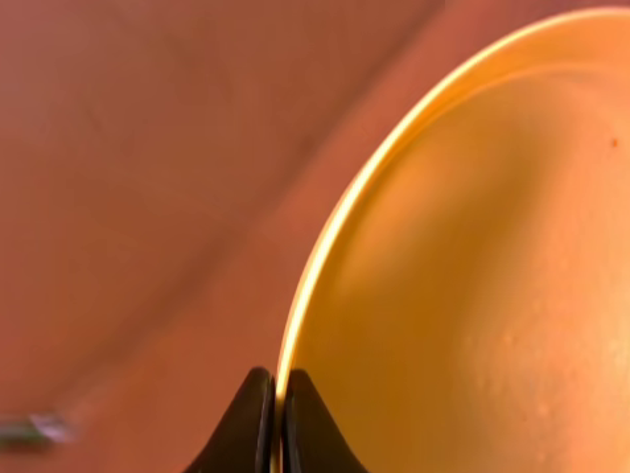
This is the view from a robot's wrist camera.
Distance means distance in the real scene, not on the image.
the spot at pixel (267,321) distance from the spot at pixel (406,32): 354 mm
depth to the spot at pixel (141,386): 642 mm
point-to-point distance the spot at pixel (361,66)–the spot at pixel (128,180): 285 mm
estimated depth of the spot at pixel (192,320): 609 mm
3D dist the spot at pixel (192,320) to the spot at pixel (141,386): 147 mm
